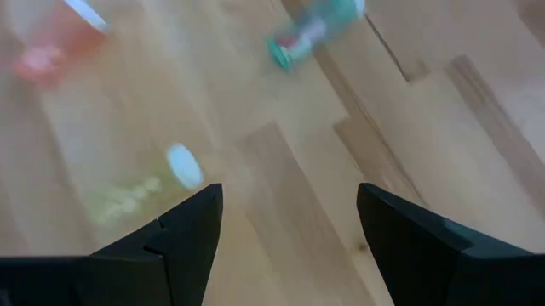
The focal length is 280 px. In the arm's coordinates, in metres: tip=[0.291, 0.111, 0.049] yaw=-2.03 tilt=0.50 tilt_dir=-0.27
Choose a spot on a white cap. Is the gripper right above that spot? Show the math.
White cap: pixel (184, 167)
Where the gripper would land: (298, 193)
Offset right in the image ≈ -0.066 m
Offset up in the image ≈ 0.015 m
Image right, in the arm's axes = (cos(yaw), sin(yaw)) = (cos(-2.03), sin(-2.03)) = (-0.443, -0.896)
Image up, in the arm's axes = (-sin(yaw), cos(yaw)) = (0.896, -0.443)
Move = offset right × image right + offset up × image up = -0.066 × (-0.443, -0.896) + 0.015 × (0.896, -0.443) = (0.043, 0.052) m
New position = tip + move = (0.291, 0.111) + (0.043, 0.052) = (0.334, 0.163) m
Distance to move = √(0.043² + 0.052²) = 0.067 m
Lined up (within 0.02 m)? 0.067 ≥ 0.02, so no
